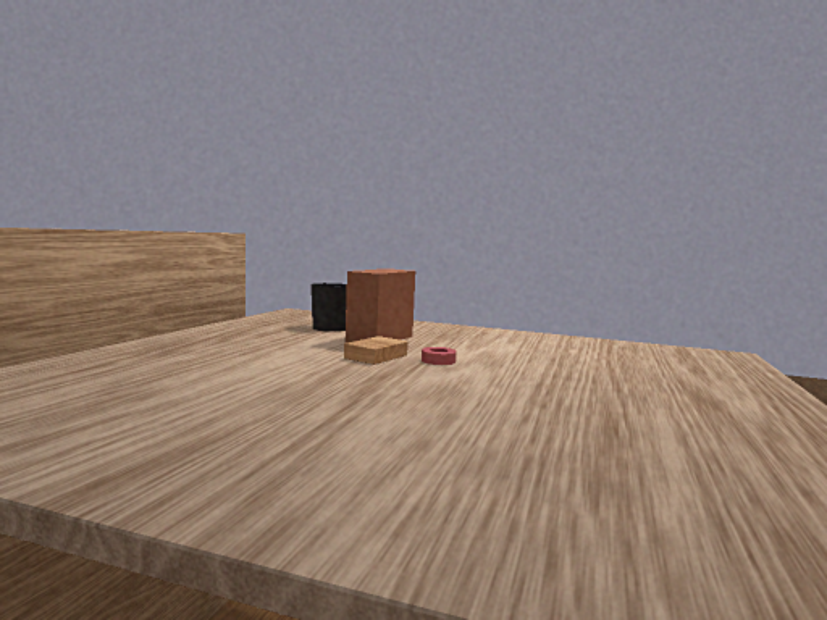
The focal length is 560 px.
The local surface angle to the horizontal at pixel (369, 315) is 90 degrees.
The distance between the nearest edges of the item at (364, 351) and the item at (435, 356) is 3.3 cm.
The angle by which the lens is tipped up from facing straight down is 82 degrees.
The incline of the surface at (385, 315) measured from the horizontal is 90 degrees.
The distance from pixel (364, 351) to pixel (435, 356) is 11.7 cm.
